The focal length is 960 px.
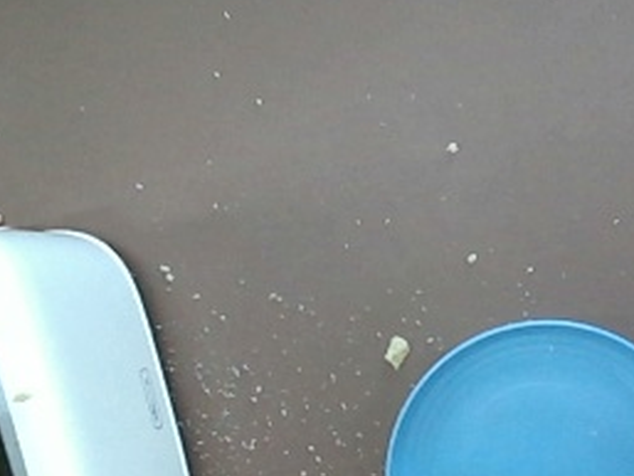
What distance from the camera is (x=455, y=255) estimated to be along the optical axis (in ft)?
1.958

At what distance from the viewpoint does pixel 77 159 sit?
25.22 inches

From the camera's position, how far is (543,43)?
59.2cm

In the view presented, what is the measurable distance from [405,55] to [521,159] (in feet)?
0.314

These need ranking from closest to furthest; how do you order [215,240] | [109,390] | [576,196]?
[109,390] → [576,196] → [215,240]

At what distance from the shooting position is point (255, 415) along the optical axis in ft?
2.019

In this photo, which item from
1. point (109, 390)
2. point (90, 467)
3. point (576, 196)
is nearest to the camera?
point (90, 467)

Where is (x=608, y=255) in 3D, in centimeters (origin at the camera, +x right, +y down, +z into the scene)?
(18.0, 1.0, 58.0)

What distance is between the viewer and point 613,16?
1.921ft

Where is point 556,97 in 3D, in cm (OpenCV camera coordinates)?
(14.7, -8.6, 59.0)

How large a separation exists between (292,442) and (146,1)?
0.292 m

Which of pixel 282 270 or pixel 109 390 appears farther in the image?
pixel 282 270

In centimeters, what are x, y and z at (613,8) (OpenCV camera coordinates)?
(18.0, -13.9, 58.6)

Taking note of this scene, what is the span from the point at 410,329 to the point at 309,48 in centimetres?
18.5

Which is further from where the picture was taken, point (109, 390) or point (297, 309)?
point (297, 309)

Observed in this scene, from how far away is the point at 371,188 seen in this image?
0.607 m

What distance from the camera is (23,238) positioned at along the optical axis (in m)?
0.528

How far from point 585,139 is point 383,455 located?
9.23 inches

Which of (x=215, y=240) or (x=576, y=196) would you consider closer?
(x=576, y=196)

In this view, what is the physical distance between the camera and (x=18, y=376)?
0.470 metres

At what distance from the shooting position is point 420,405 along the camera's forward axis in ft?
1.899

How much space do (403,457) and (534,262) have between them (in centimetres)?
14.6
